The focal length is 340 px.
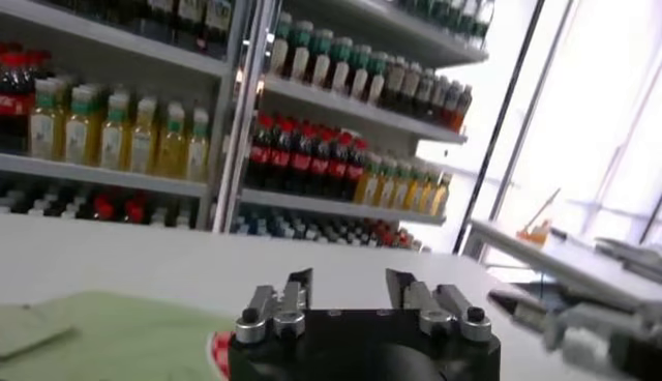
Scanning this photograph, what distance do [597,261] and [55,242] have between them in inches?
57.45

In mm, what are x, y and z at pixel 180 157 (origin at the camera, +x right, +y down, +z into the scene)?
(-441, -112, 997)

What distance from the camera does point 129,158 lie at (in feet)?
3.094

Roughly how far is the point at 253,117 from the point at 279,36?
298mm

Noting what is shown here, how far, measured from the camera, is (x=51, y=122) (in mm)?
842

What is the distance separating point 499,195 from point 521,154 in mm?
330

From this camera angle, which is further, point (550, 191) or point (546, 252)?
point (550, 191)

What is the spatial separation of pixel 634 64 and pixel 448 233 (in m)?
1.967

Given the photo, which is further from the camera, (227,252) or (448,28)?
(448,28)

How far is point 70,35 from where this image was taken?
3.415ft

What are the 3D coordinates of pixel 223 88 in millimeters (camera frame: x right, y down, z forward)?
(-310, -311, 987)

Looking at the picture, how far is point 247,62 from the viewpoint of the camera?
876 millimetres

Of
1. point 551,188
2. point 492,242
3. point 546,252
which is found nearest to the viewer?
point 546,252

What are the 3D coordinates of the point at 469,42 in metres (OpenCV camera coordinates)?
(0.564, -0.623, 1.383)

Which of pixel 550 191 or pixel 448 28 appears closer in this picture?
pixel 448 28

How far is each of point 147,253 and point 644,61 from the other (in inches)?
142.15

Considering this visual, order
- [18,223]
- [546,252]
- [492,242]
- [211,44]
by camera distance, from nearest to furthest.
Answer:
[18,223]
[211,44]
[546,252]
[492,242]

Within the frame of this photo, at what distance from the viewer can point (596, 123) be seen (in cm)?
263.4

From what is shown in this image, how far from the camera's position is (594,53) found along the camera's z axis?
2.387m

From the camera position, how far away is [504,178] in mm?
2422

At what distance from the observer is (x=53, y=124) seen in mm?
846

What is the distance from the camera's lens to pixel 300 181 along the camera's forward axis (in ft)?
3.841

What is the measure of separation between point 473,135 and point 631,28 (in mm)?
1511
